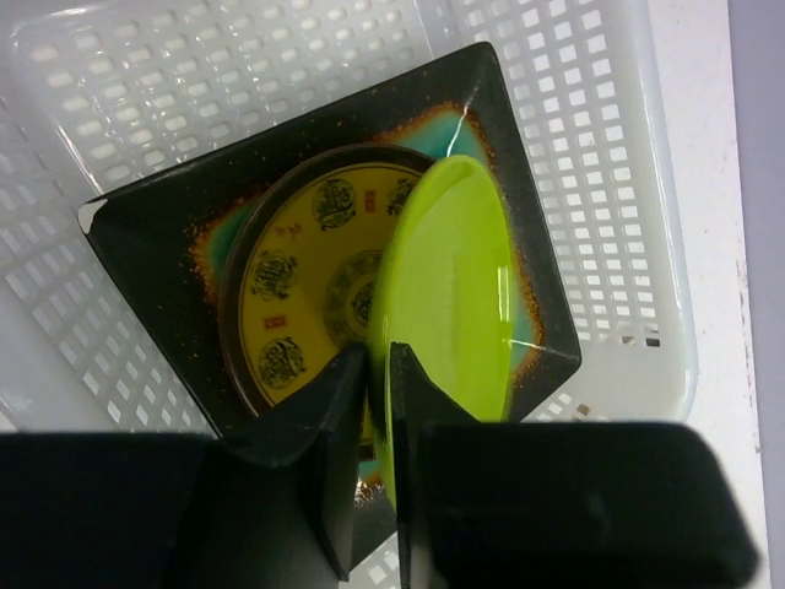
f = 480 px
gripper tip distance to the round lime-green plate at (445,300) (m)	0.06
